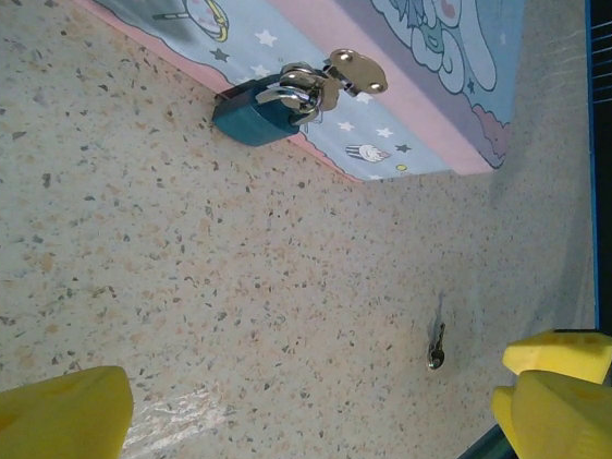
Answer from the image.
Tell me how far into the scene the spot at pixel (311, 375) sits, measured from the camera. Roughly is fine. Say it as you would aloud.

Twenty centimetres.

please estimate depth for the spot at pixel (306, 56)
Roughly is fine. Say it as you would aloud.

Thirteen centimetres.

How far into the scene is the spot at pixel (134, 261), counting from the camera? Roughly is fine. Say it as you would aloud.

Fifteen centimetres.

